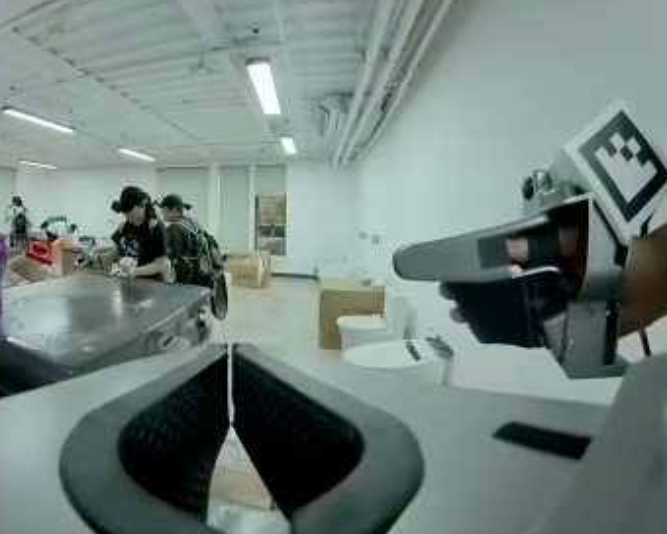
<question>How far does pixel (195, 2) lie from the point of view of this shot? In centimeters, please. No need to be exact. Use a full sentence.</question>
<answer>Looking through the camera, pixel (195, 2) is about 124 centimeters away.</answer>
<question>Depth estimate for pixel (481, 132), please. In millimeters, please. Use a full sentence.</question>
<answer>The estimated depth of pixel (481, 132) from the camera is 1574 millimeters.</answer>
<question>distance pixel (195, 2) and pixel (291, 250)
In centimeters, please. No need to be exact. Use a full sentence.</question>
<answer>Measured in 3D, the distance from pixel (195, 2) to pixel (291, 250) is 400 centimeters.</answer>
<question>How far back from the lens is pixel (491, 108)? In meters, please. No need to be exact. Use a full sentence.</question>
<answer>Relative to the camera, pixel (491, 108) sits at a depth of 1.43 meters.</answer>
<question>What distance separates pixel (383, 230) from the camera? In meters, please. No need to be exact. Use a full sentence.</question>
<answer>The camera sees pixel (383, 230) at a depth of 3.91 meters.</answer>
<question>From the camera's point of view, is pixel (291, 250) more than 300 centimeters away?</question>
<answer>Yes</answer>
